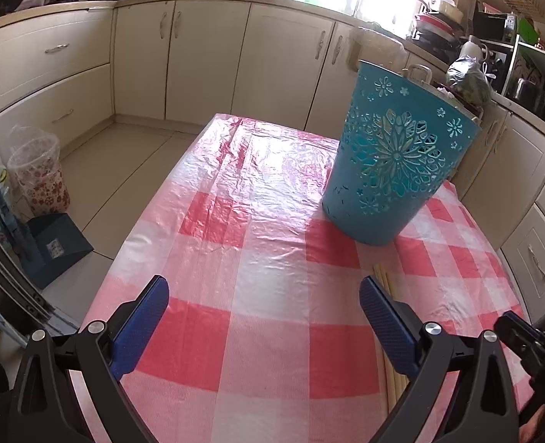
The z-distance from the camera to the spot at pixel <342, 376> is 131 millimetres.
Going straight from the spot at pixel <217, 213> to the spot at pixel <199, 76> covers 1056 millimetres.
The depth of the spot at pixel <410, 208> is 193 millimetres.
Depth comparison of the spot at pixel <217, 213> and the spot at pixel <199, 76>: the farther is the spot at pixel <199, 76>.
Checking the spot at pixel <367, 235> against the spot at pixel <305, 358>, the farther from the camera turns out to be the spot at pixel <367, 235>.
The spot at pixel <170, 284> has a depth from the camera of 151 millimetres.
